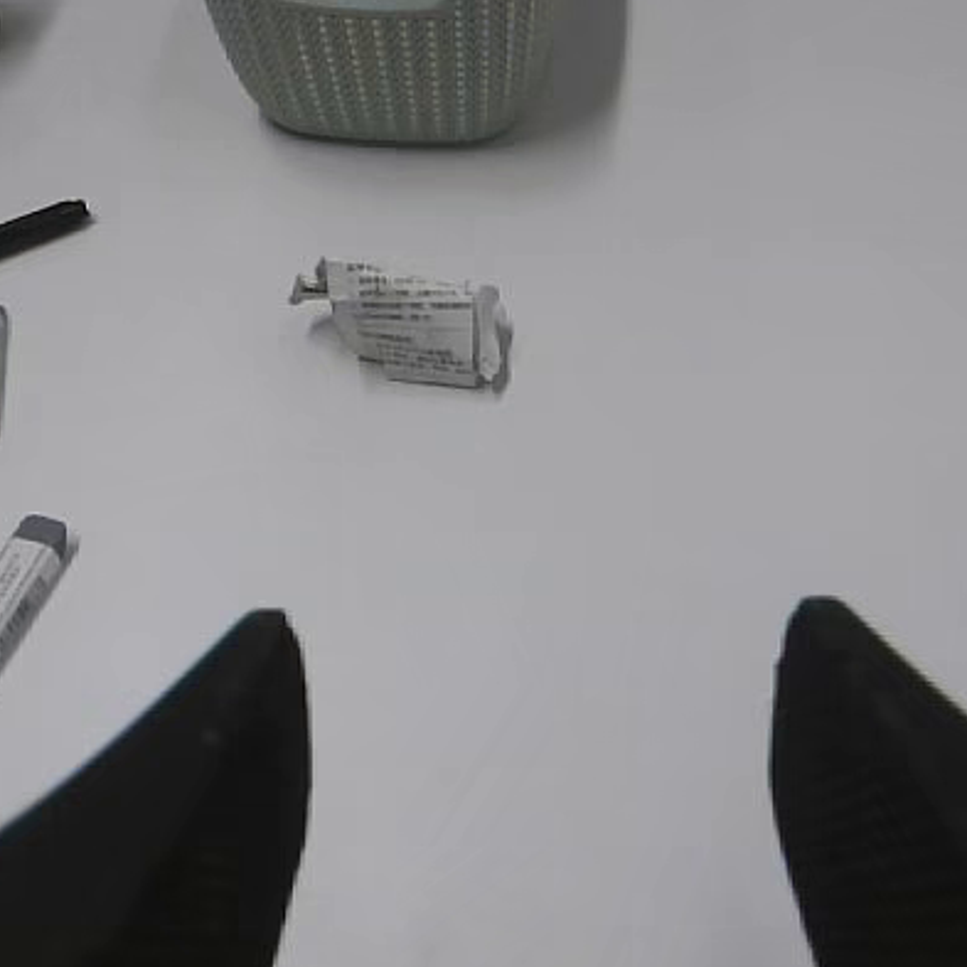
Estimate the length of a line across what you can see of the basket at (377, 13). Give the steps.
Actual size ≈ 13.3 cm
Edges: (212, 23), (545, 23)
Size in pixels = 545 - 212 = 333 px
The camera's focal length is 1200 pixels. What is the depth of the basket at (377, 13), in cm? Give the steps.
Depth = focal length · actual size / size in pixels = 1200 · 13.3 / 333 = 47.9 cm
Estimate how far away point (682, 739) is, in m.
0.364
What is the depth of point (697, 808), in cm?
35.2
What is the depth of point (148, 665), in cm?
37.7
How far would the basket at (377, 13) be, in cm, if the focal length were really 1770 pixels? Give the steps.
Depth = focal length · actual size / size in pixels = 1770 · 13.3 / 333 = 70.7 cm
